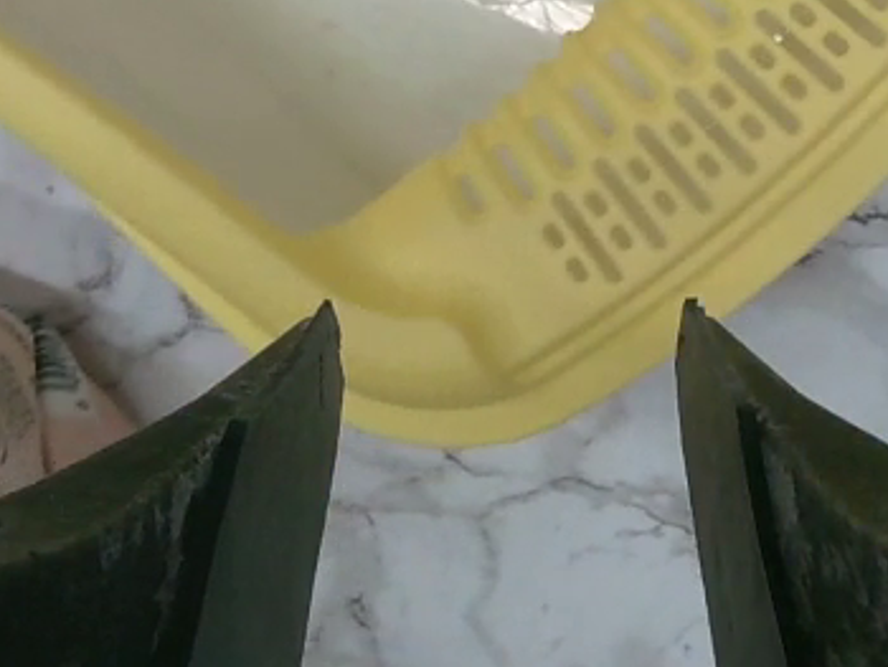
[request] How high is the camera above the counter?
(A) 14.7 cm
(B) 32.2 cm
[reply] (B) 32.2 cm
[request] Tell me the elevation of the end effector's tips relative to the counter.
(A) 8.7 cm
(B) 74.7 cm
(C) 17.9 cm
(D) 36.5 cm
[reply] (C) 17.9 cm
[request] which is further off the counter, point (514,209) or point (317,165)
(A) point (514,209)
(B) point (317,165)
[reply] (A) point (514,209)
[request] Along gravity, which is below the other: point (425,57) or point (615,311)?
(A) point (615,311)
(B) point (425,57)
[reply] (B) point (425,57)
